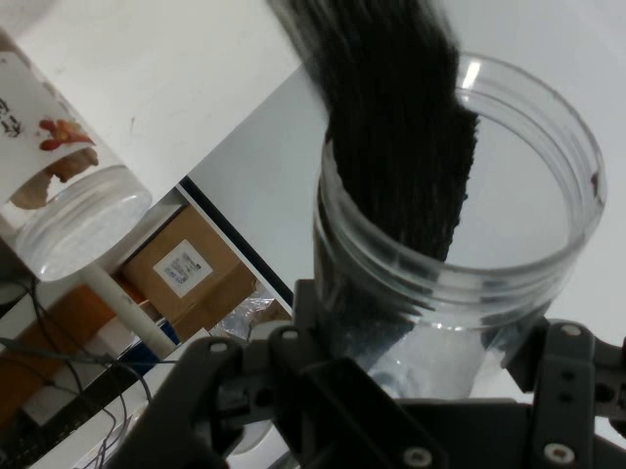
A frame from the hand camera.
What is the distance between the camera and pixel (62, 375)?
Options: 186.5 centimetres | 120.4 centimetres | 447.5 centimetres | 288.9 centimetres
120.4 centimetres
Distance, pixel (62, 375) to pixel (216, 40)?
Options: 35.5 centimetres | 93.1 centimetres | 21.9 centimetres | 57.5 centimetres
93.1 centimetres
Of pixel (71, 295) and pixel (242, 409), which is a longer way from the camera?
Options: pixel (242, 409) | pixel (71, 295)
pixel (71, 295)
